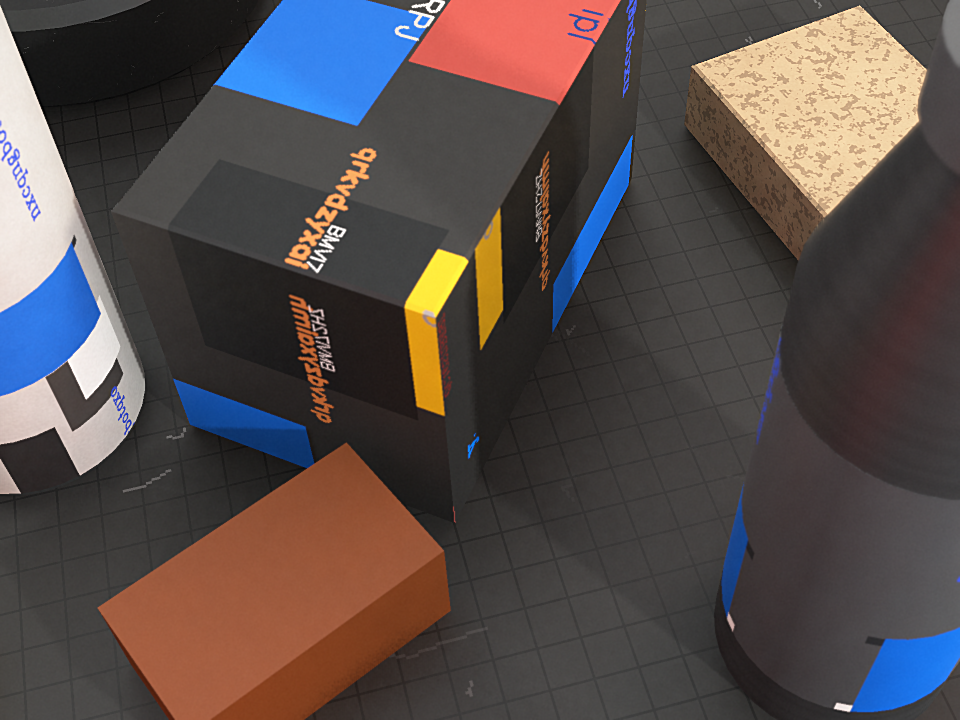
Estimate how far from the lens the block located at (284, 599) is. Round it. 10 in
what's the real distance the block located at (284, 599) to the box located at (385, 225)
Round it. 3 in
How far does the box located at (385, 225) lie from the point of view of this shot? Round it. 10 in
